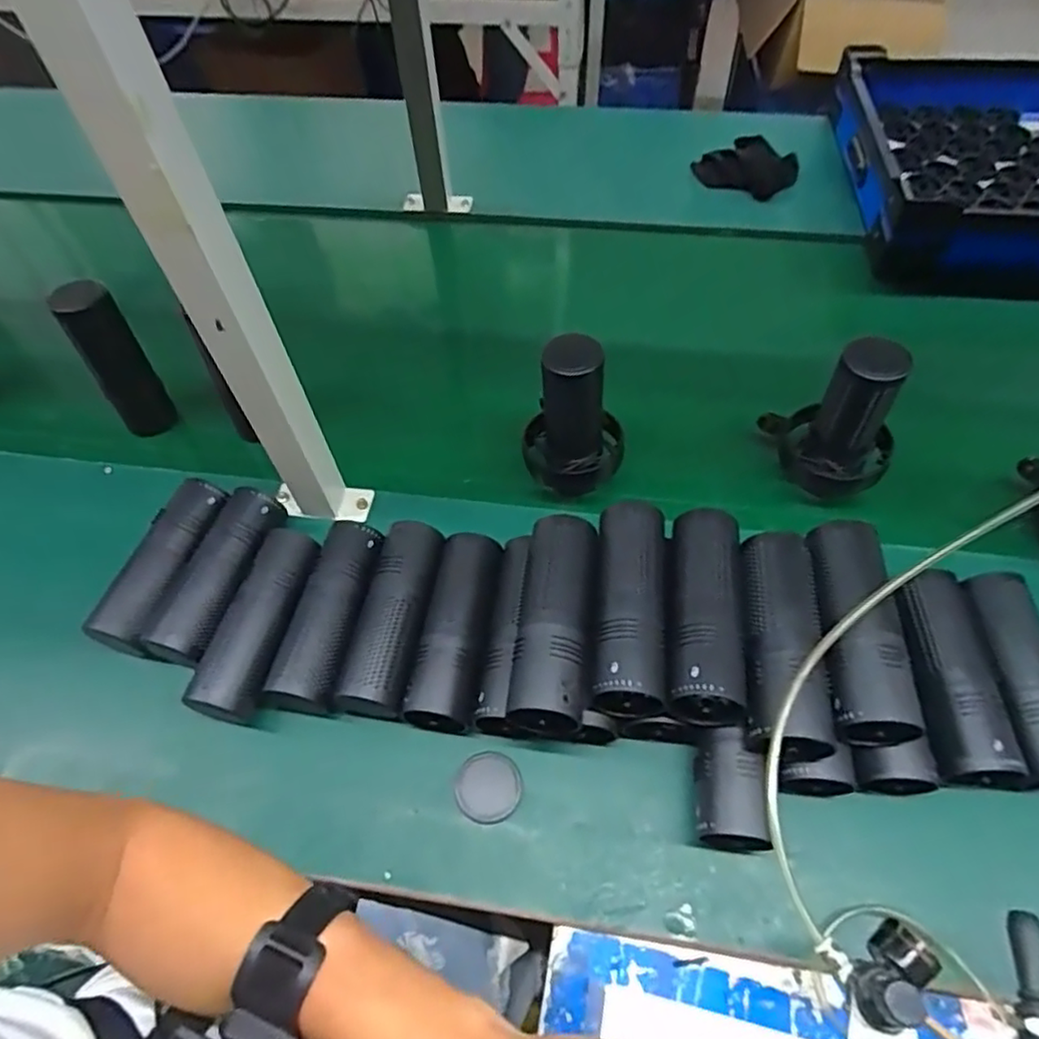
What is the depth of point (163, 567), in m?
0.58
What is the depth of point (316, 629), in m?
0.54
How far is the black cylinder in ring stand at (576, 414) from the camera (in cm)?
60.9
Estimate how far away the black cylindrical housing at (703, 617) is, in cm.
49.6
